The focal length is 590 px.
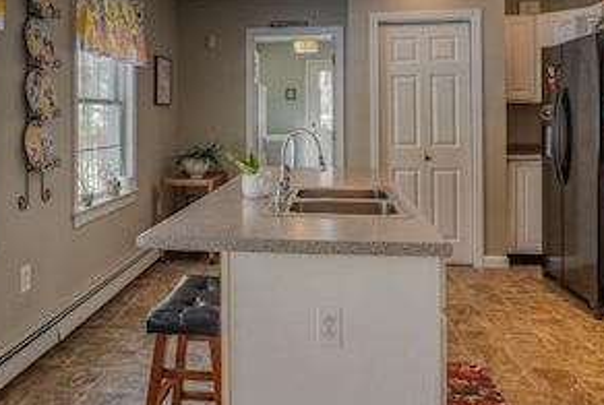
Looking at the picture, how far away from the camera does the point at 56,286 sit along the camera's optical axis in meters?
3.16

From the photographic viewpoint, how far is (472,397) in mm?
2799

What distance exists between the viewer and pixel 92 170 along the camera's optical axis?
12.5ft

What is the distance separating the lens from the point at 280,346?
181 cm

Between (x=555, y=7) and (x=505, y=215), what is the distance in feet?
6.09

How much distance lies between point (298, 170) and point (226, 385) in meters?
1.92

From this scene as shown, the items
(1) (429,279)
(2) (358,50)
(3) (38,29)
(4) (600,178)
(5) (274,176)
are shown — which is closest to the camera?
(1) (429,279)

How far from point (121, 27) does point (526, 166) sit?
3264 mm

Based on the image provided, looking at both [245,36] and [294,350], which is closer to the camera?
[294,350]

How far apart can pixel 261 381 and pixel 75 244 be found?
6.43 feet

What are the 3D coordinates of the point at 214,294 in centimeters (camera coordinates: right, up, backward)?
(-34, -33, -230)

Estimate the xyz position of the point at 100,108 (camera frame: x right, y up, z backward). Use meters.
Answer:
(-1.39, 0.64, -3.90)

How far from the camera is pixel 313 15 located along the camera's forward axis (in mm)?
5379

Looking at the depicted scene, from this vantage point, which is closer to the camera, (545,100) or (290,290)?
(290,290)

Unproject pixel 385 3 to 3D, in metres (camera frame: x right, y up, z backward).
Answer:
(0.65, 1.59, -4.62)

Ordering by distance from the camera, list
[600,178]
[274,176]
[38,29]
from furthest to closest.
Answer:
[600,178]
[274,176]
[38,29]

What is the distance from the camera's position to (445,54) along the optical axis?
4.70 metres

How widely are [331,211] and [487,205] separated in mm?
2578

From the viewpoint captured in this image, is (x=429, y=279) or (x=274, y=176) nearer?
(x=429, y=279)

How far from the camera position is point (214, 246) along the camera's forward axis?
1.72 metres

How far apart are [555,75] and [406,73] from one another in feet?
3.44

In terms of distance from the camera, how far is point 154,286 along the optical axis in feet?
14.1

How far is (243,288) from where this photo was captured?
1.78 m
